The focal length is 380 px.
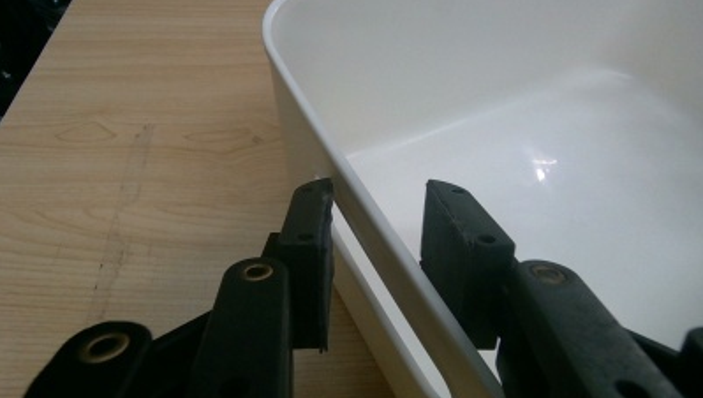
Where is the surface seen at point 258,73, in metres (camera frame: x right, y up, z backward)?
(-0.062, 0.083, -0.252)

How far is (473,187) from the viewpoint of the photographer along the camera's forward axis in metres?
0.208

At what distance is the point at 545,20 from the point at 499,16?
3.8 centimetres

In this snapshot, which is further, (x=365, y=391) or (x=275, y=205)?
(x=275, y=205)

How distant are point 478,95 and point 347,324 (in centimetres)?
15.7

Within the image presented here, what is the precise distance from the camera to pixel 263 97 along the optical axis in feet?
0.785

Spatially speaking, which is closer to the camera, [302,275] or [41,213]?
[302,275]

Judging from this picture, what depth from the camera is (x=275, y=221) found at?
189mm

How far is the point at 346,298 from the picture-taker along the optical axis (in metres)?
0.152

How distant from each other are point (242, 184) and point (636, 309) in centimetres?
19.9

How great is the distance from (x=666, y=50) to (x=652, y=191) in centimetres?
10.3

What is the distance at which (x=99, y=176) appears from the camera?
196 mm

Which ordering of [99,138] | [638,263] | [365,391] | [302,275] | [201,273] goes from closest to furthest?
[302,275] < [365,391] < [201,273] < [638,263] < [99,138]

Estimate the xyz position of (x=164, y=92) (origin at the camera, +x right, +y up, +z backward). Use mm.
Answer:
(-117, 66, -235)

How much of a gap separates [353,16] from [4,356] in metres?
0.199

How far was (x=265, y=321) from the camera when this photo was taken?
60 mm

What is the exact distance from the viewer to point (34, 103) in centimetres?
22.1

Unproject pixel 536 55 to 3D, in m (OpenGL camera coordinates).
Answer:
(0.114, 0.088, -0.237)

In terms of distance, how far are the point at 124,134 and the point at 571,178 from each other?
255mm

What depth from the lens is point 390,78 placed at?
7.82 inches

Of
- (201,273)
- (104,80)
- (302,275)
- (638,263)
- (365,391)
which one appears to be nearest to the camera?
(302,275)

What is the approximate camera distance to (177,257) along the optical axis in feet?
0.570
